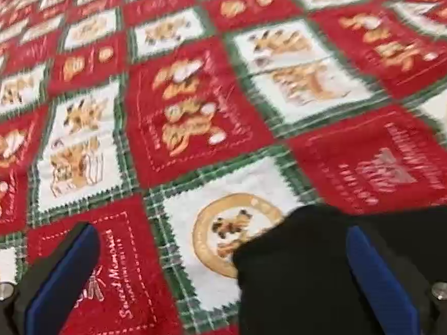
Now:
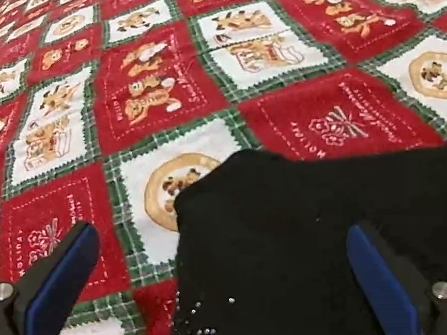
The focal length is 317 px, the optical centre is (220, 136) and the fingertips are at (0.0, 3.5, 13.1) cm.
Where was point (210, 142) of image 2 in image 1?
[260, 182]
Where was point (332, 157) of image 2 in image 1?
[386, 208]
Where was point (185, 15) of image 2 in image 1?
[219, 30]
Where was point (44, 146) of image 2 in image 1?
[72, 170]
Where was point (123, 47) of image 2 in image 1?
[154, 63]
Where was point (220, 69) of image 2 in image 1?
[263, 99]
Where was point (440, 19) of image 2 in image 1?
out of view
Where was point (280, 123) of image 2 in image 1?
[331, 164]
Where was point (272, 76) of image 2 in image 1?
[318, 111]
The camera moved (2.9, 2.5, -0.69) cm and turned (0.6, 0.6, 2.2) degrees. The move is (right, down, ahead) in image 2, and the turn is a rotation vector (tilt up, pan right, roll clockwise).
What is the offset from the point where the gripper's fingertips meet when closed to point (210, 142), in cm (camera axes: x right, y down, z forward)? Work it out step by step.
Same point in image 1: (260, 182)
Lens distortion: small
With the camera's turn undone = (260, 182) rotated by (-0.6, -0.6, -2.2) degrees = (258, 184)
Parallax in x = 258 - 210 = 48 px
Pixels from centre = 258 - 220 = 38 px
Depth = (focal length * move right - pixels from centre * move ahead) / parallax = (317 * 2.9 - 38 * (-0.69)) / 48 = (919.3 - (-26.22)) / 48 = 945.52 / 48 = 19.7 cm
Right of the camera = (x - centre x) * depth / focal length = (210 - 220) * 19.7 / 317 = -0.6 cm
Down from the camera = (y - centre y) * depth / focal length = (142 - 136) * 19.7 / 317 = 0.4 cm
From the fingertips = (right, down, depth) - fingertips = (-0.6, 0.4, 19.7) - (0.0, 3.5, 13.1) = (-0.6, -3.1, 6.6) cm
Between the fingers? no
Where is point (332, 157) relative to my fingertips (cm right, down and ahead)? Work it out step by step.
Same point in image 1: (386, 208)
Lens distortion: too large to triangulate
Depth: about 15.6 cm
Right of the camera: about 5.7 cm
Down from the camera: about 1.1 cm
From the fingertips = (right, down, depth) - fingertips = (5.7, 1.1, 15.6) - (0.0, 3.5, 13.1) = (5.7, -2.4, 2.5) cm
Between the fingers? no
